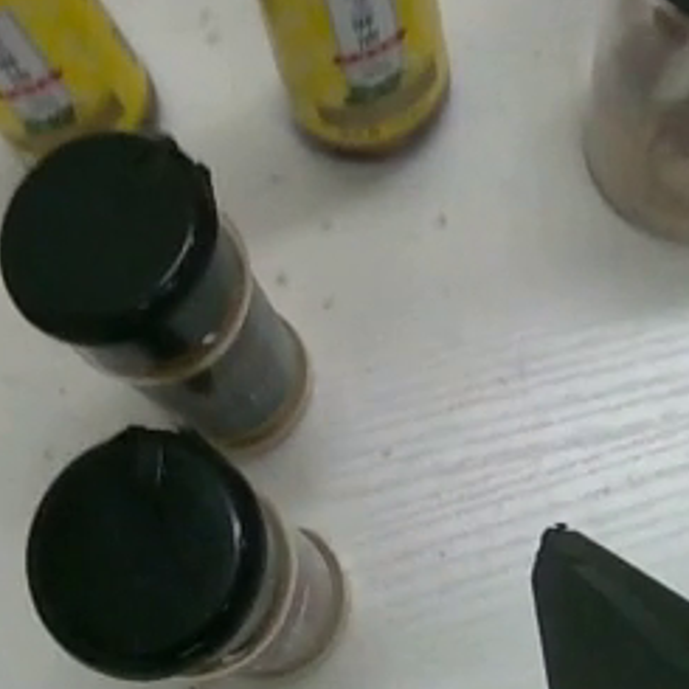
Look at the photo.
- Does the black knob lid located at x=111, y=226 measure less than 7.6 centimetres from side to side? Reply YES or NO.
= YES
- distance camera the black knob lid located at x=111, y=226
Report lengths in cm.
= 19.4
